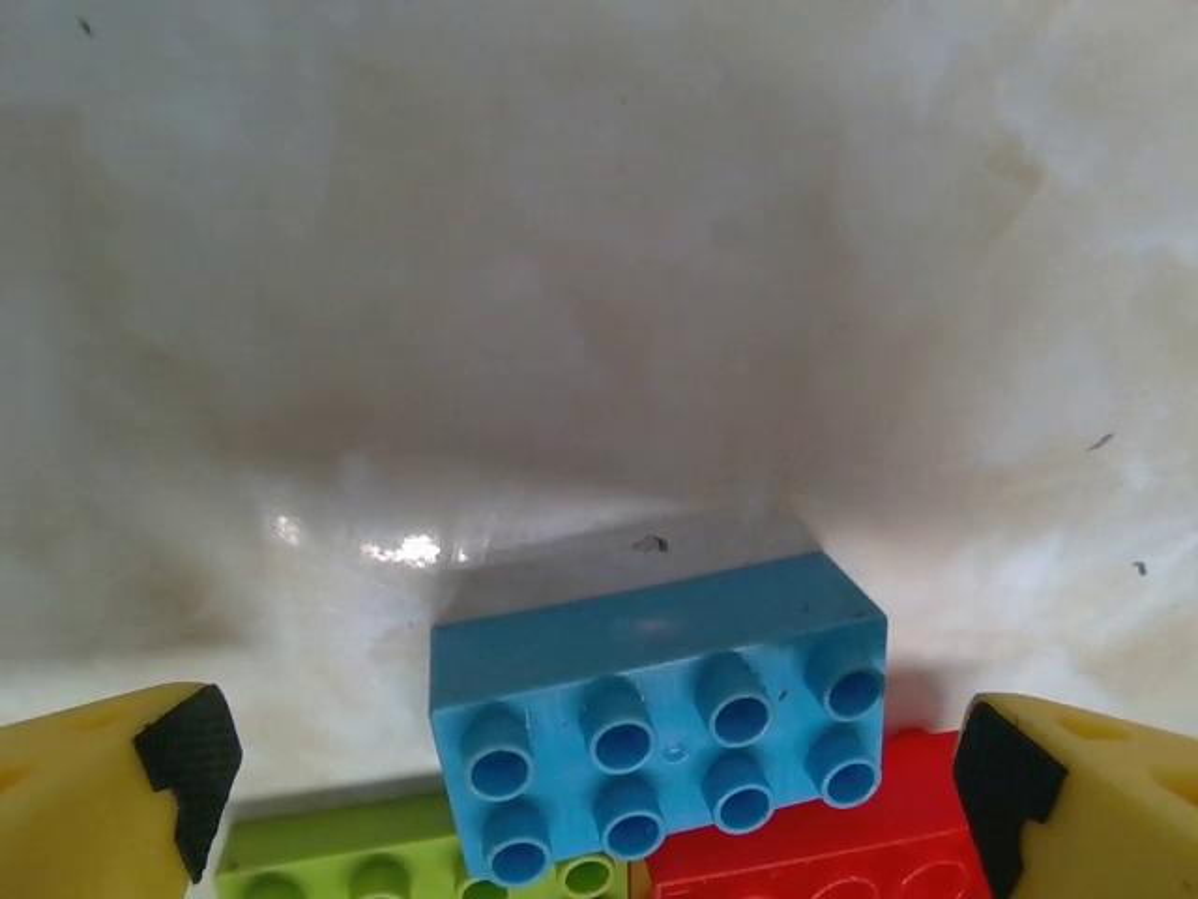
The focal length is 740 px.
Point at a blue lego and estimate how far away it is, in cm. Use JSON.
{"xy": [613, 722], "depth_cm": 9.4}
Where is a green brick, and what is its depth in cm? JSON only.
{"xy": [384, 851], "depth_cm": 11.3}
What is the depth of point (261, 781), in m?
0.115
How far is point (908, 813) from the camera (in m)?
0.117
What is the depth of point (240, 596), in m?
0.104
